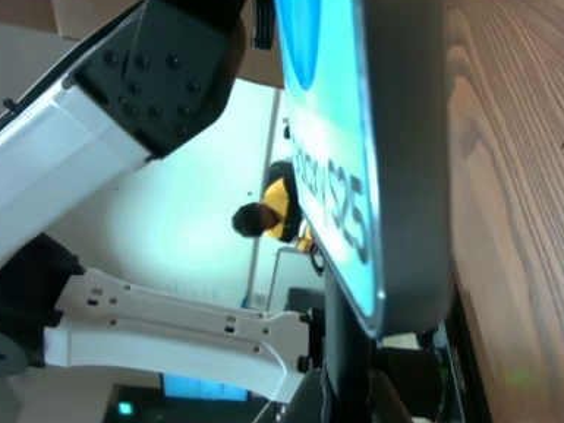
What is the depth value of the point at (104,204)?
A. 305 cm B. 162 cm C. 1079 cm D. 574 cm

A. 305 cm

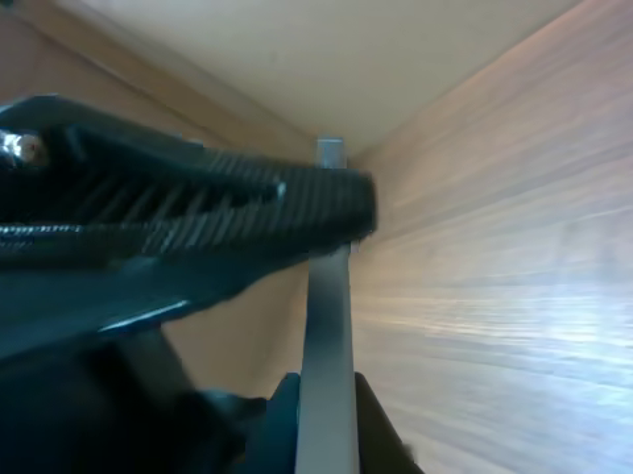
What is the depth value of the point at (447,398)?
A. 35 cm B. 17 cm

A. 35 cm

